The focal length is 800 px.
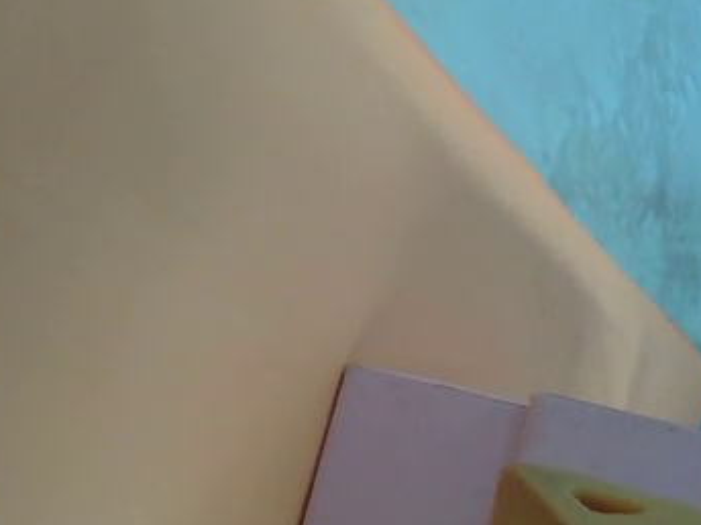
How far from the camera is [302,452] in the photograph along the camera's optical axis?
5.90 inches

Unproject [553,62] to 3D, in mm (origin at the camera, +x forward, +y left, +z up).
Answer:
(235, -57, 57)

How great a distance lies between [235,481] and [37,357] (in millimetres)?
49

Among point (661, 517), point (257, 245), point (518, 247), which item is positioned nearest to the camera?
point (661, 517)

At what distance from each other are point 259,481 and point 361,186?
0.196 feet

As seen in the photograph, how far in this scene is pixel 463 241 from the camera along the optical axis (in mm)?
201

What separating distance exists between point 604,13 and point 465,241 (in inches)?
4.40

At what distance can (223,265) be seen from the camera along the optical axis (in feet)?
0.42

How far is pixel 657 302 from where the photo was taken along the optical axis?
359mm

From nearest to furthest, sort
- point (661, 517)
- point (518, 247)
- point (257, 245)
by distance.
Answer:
point (661, 517) < point (257, 245) < point (518, 247)

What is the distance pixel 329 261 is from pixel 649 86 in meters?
0.21

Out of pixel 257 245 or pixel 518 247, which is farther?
pixel 518 247

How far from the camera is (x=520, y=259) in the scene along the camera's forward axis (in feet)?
0.76

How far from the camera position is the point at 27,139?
0.313ft

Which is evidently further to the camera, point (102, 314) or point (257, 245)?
point (257, 245)

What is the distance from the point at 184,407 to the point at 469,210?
0.332 feet

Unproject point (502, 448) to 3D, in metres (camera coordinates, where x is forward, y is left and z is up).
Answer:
(0.131, -0.023, -0.029)

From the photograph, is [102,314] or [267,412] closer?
[102,314]

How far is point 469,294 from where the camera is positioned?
0.21 metres

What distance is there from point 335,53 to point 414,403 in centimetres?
6.5

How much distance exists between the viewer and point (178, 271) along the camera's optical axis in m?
0.12

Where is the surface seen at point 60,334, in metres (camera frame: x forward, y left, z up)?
(0.104, 0.039, -0.010)

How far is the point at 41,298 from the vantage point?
0.329 feet
